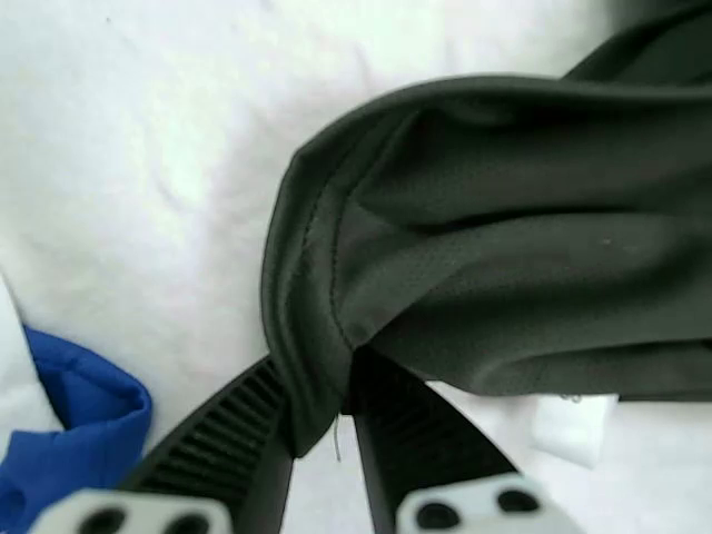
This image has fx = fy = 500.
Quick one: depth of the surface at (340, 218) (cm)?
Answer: roughly 11.1cm
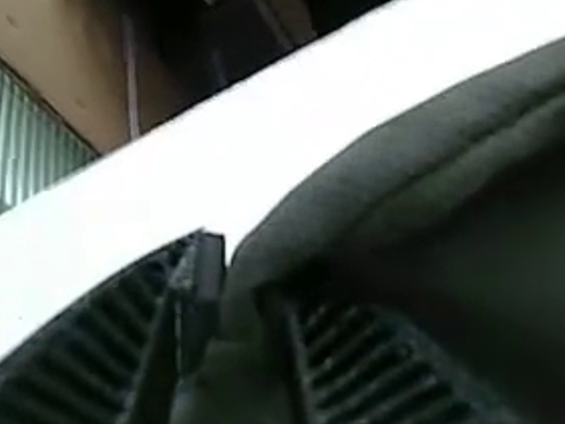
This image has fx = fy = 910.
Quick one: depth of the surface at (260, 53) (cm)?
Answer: roughly 188.1cm
